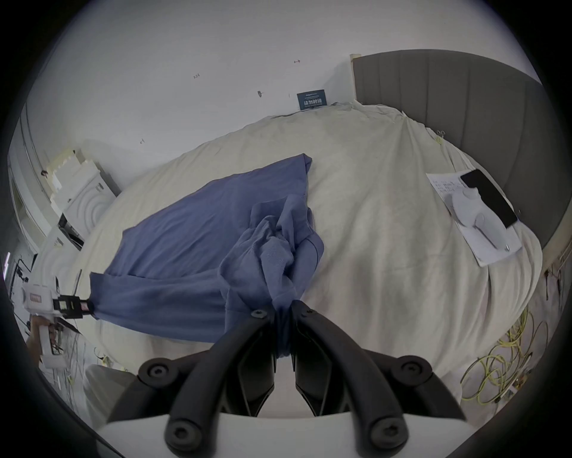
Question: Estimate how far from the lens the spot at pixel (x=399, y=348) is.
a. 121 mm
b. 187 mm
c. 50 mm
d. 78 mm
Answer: a

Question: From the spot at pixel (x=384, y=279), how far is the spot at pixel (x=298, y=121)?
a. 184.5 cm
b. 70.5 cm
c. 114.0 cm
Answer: b

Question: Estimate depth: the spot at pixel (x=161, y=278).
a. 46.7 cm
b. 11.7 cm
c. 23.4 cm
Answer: c

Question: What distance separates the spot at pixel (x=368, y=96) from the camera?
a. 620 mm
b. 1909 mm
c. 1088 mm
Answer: a

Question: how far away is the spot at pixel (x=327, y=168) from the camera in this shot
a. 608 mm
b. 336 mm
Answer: b

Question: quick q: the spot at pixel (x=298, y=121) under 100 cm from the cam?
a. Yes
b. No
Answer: a

